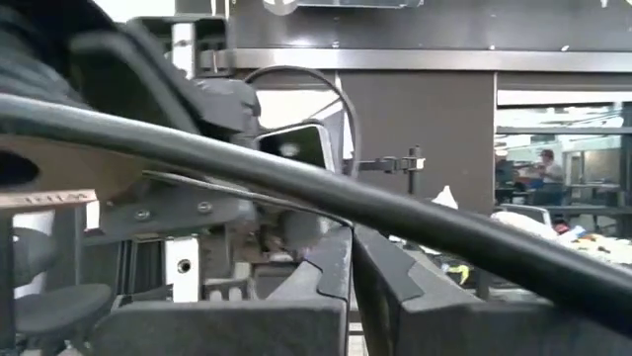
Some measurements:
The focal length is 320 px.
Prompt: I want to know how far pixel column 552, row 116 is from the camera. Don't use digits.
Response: three hundred thirty-three centimetres

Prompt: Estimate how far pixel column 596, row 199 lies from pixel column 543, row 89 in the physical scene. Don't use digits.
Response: one hundred thirty-four centimetres

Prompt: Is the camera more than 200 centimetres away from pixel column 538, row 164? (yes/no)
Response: yes

